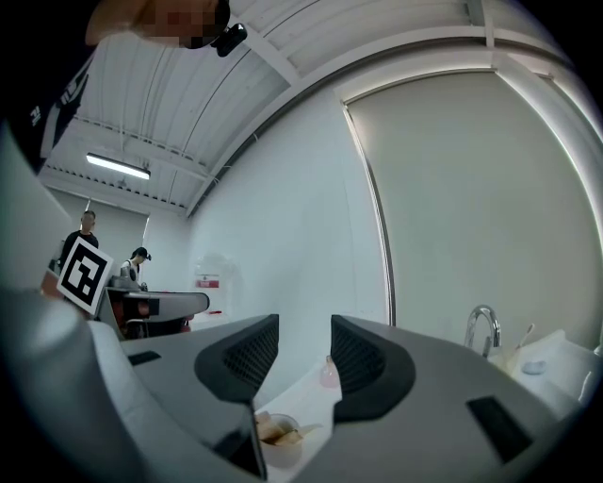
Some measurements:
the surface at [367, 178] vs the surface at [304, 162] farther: The surface at [304, 162].
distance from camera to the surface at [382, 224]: 65.7 centimetres.
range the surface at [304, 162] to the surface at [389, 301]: 90.7 centimetres.
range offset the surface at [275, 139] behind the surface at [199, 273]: 18.8 centimetres.
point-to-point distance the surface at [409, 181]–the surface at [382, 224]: 27.5 centimetres.
